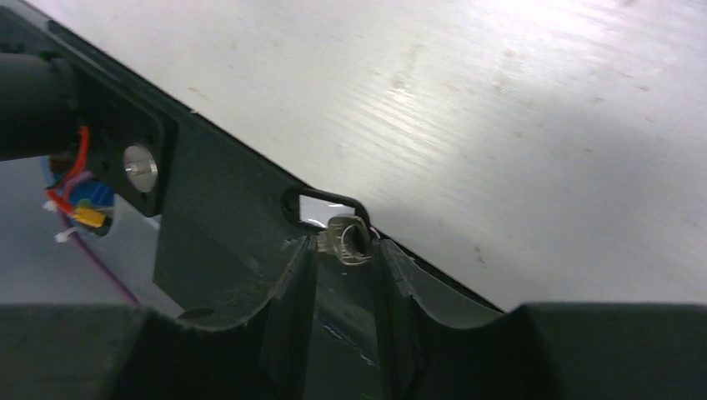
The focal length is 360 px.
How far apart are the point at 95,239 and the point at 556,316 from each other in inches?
13.12

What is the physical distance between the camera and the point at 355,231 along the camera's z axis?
0.528 ft

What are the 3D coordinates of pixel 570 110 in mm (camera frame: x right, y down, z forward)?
(70, -28, 114)

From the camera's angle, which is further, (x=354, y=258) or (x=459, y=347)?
(x=354, y=258)

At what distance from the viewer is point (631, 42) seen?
4.05 inches

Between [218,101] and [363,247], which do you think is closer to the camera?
[363,247]

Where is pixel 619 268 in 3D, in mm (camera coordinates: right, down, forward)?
(89, 23, 119)

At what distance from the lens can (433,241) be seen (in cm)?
14.8

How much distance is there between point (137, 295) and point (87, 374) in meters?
0.289

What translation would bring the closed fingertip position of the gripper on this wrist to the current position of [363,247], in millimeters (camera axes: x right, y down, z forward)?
(9, 3, 12)

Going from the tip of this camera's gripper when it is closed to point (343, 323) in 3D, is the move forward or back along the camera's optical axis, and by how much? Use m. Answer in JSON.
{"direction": "forward", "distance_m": 0.032}

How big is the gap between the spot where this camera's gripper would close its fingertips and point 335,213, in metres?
0.021

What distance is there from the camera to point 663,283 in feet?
0.374

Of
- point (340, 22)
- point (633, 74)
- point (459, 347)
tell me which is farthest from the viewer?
point (340, 22)

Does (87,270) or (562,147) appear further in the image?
(87,270)

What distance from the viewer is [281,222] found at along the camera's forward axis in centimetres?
18.4

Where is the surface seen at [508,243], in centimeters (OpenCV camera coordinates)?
(5.8, 1.6, 13.4)

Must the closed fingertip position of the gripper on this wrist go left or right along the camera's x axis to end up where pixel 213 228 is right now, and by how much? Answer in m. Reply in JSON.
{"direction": "left", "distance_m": 0.076}

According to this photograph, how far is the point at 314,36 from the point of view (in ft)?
0.493

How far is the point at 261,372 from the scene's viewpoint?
0.063 m

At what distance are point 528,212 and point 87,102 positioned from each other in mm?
260

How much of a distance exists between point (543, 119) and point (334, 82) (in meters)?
0.081

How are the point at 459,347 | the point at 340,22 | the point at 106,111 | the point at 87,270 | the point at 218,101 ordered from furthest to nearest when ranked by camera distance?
the point at 87,270, the point at 106,111, the point at 218,101, the point at 340,22, the point at 459,347

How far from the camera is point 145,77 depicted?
0.209 meters

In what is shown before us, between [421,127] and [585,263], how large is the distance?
7.5 cm

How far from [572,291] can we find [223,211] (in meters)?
0.170

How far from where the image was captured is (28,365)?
0.097 feet
